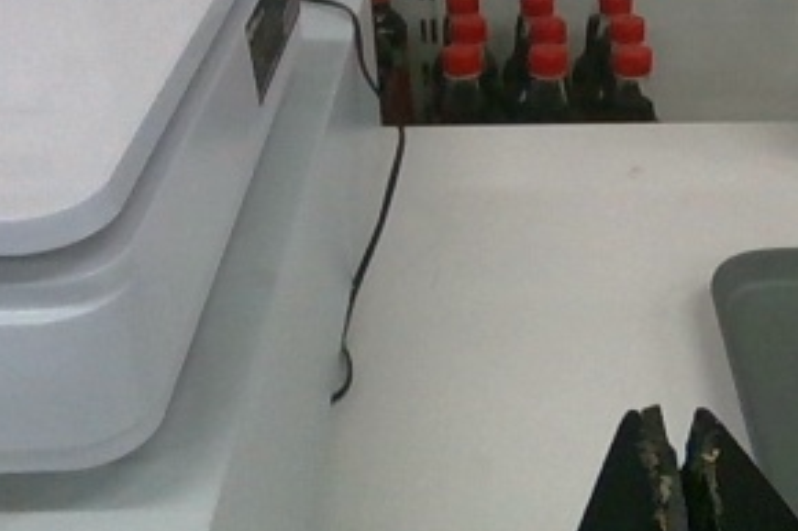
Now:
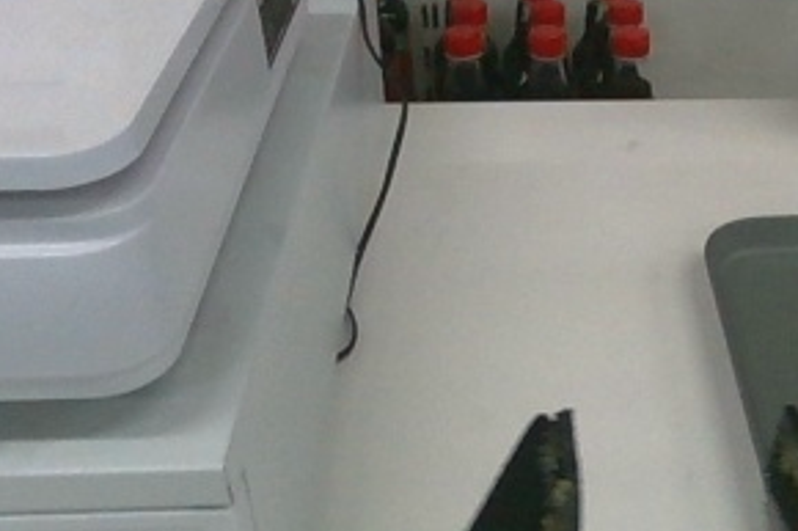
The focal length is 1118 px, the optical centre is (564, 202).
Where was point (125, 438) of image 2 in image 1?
[104, 510]
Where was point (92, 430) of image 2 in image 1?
[69, 501]
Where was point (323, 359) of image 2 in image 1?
[316, 404]
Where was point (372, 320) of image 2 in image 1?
[369, 359]
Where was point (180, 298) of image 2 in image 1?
[163, 361]
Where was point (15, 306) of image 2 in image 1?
out of view
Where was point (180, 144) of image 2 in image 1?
[163, 196]
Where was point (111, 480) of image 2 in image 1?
out of view
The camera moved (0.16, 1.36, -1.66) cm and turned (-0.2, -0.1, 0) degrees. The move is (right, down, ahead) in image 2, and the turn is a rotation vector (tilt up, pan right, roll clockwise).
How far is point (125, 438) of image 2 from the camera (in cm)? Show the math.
In image 1: (104, 510)
Lens distortion: small
Without the rotation = (104, 510) rotated by (0.2, 0.1, 0) degrees = (107, 506)
Parallax in y = 506 - 438 = 68 px
Pixels from centre = 506 - 202 = 304 px
Depth = (focal length · move down - pixels from centre · move ahead) / parallax = (1118 · 1.36 - 304 · (-1.66)) / 68 = (1520.48 - (-504.64)) / 68 = 2025.12 / 68 = 29.8 cm
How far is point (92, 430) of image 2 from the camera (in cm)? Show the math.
In image 1: (69, 501)
Lens distortion: small
Without the rotation = (69, 501) rotated by (0.2, 0.1, 0) degrees = (72, 497)
Parallax in y = 497 - 430 = 67 px
Pixels from centre = 497 - 202 = 295 px
Depth = (focal length · move down - pixels from centre · move ahead) / parallax = (1118 · 1.36 - 295 · (-1.66)) / 67 = (1520.48 - (-489.7)) / 67 = 2010.18 / 67 = 30.0 cm
